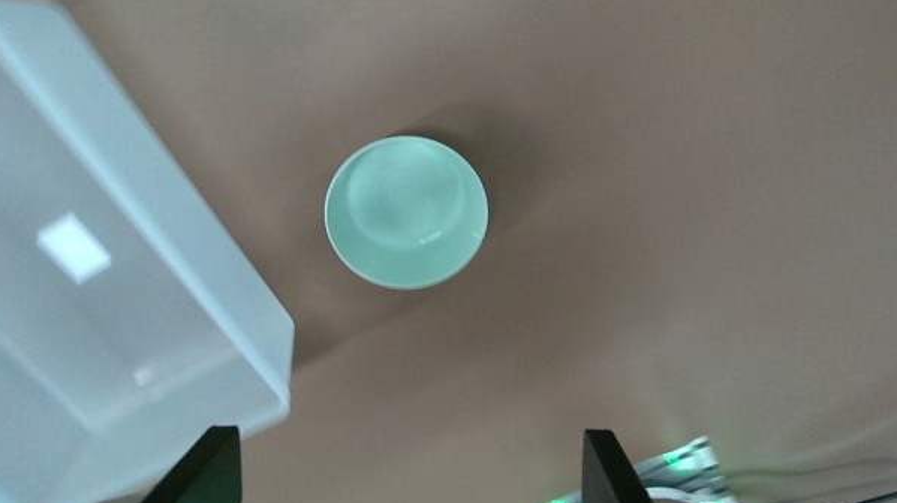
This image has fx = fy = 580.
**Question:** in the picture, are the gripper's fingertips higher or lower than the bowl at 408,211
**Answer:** Lower

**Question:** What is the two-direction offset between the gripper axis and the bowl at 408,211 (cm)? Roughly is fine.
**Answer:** 2cm to the left; 4cm up

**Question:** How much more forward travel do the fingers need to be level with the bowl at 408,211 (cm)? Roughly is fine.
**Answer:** About 30cm

